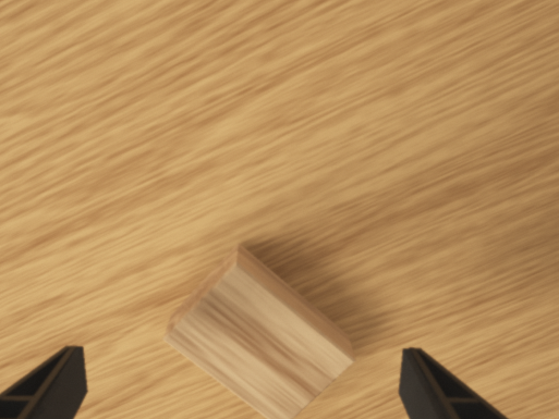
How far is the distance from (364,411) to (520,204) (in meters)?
0.103

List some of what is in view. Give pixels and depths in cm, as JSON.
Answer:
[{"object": "block", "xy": [259, 337], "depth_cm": 18.6}]

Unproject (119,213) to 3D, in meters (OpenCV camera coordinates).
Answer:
(-0.059, 0.002, 0.193)

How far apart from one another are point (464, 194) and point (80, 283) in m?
0.147

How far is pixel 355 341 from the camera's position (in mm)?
211

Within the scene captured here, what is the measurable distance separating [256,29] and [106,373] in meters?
0.144

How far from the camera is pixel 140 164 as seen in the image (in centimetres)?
18.9

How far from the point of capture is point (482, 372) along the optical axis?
217mm

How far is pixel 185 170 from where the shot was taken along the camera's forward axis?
0.624ft

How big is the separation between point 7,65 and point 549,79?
18.4 cm

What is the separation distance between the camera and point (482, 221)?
200mm

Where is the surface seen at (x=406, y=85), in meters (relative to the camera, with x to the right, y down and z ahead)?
(0.043, -0.042, 0.186)

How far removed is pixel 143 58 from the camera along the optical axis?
179 mm

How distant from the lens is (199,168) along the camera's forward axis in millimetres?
190

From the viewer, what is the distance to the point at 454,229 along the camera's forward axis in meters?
0.200
